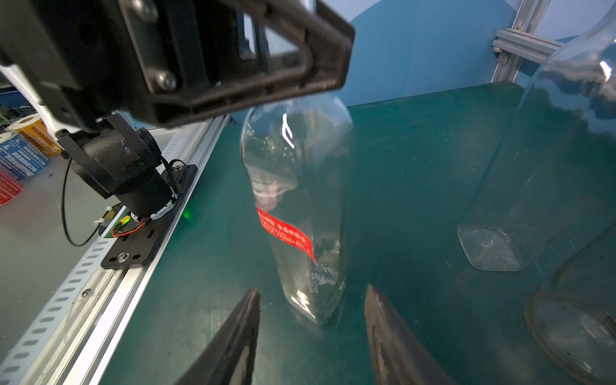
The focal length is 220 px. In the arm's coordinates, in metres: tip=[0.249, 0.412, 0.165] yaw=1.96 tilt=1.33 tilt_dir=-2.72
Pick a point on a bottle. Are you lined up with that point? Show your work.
Bottle: pixel (289, 135)
Going straight down, the gripper lands at: (326, 378)
Error right in the image ≈ -0.005 m
Error up in the image ≈ 0.049 m
Image right, in the arm's axes = (cos(yaw), sin(yaw)) = (cos(1.96), sin(1.96)) = (-0.379, 0.925)
Image up, in the arm's axes = (-sin(yaw), cos(yaw)) = (-0.925, -0.379)
Move = error right * image right + error up * image up = -0.005 * (-0.379, 0.925) + 0.049 * (-0.925, -0.379) = (-0.043, -0.023) m
New position = tip + move = (0.249, 0.412) + (-0.043, -0.023) = (0.206, 0.389) m
Distance to move = sqrt((-0.043)^2 + (-0.023)^2) = 0.049 m
Lined up (within 0.02 m)? 0.049 >= 0.02, so no
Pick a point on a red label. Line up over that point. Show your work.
Red label: pixel (289, 234)
Going straight down, the gripper lands at: (326, 378)
Error right in the image ≈ -0.013 m
Error up in the image ≈ 0.041 m
Image right, in the arm's axes = (cos(yaw), sin(yaw)) = (cos(1.96), sin(1.96)) = (-0.379, 0.925)
Image up, in the arm's axes = (-sin(yaw), cos(yaw)) = (-0.925, -0.379)
Move = error right * image right + error up * image up = -0.013 * (-0.379, 0.925) + 0.041 * (-0.925, -0.379) = (-0.033, -0.028) m
New position = tip + move = (0.249, 0.412) + (-0.033, -0.028) = (0.216, 0.384) m
Distance to move = sqrt((-0.033)^2 + (-0.028)^2) = 0.043 m
Lined up to begin with (within 0.02 m)? 0.043 >= 0.02, so no
